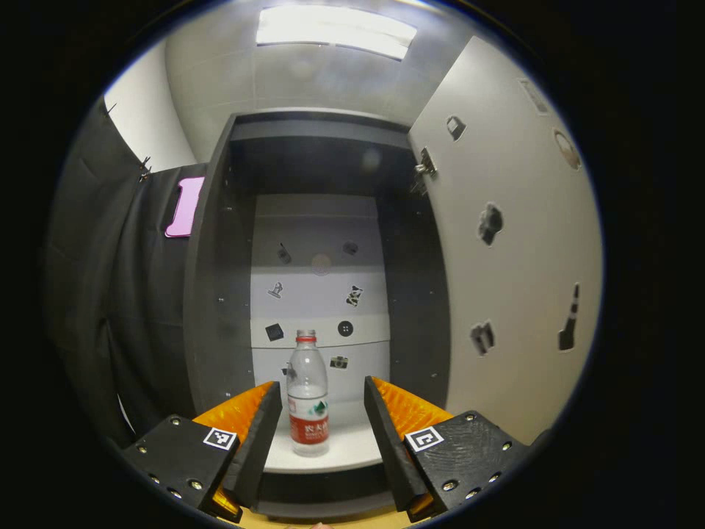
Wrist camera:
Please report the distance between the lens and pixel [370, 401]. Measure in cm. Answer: Roughly 12.9 cm from the viewpoint.
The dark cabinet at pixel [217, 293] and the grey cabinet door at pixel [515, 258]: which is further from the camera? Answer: That's the dark cabinet.
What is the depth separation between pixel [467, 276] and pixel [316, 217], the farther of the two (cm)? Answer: Approximately 31.1 cm.
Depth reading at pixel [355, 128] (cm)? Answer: Estimated at 34.7 cm.
